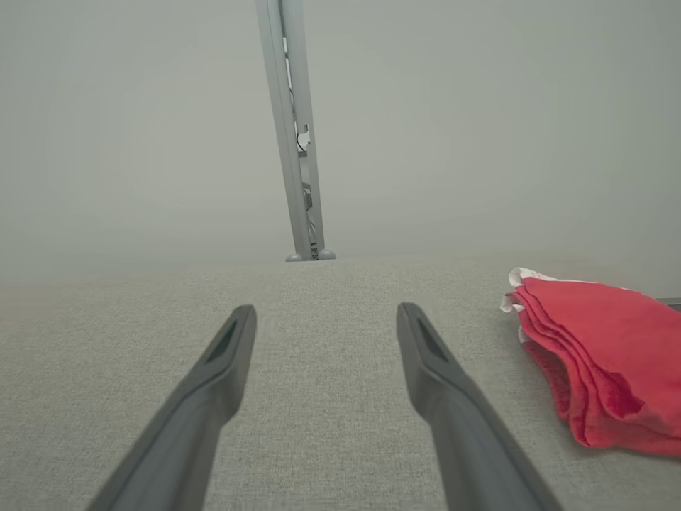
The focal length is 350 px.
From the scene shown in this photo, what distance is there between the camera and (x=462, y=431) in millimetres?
66

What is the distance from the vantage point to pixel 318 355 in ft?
0.97

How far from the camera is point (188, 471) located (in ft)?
0.18

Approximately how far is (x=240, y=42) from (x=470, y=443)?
0.71m

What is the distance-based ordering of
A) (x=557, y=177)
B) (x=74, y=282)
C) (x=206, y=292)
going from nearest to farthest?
(x=206, y=292) < (x=74, y=282) < (x=557, y=177)

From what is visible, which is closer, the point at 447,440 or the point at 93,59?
the point at 447,440

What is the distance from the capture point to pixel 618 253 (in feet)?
2.59

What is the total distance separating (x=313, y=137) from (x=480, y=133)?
312mm

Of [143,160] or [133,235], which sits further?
[133,235]

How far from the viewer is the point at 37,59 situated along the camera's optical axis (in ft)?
2.02

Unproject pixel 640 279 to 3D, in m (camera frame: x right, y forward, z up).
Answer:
(0.683, 0.812, -0.054)

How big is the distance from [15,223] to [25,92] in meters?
0.30

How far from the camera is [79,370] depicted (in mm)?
292

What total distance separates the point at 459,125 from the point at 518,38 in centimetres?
15.7

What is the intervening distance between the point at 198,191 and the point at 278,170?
176 mm

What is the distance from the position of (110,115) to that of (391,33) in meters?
0.53

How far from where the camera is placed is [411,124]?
67.7cm

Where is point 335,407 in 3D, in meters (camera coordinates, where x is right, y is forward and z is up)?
(-0.004, 0.246, -0.110)

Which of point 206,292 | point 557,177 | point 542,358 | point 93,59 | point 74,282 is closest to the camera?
point 542,358

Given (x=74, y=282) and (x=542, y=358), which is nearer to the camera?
(x=542, y=358)

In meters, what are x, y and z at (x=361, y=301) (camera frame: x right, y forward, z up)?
(0.021, 0.369, -0.049)

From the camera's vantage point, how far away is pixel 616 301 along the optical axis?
281 mm

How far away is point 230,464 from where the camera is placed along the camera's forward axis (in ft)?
0.69
